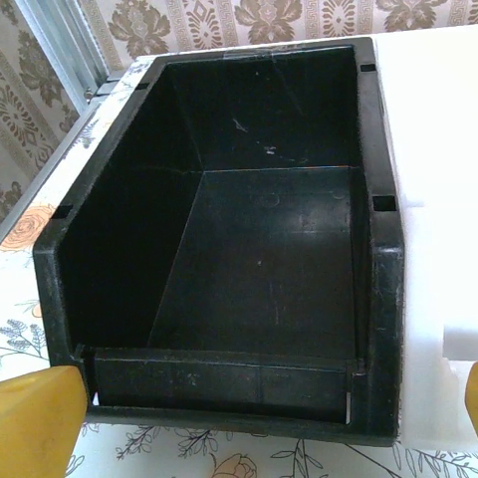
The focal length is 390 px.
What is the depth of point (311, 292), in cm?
19.5
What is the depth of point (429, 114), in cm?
27.9
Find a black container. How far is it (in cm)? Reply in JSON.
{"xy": [219, 258], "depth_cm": 21.7}
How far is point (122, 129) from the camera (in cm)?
17.8
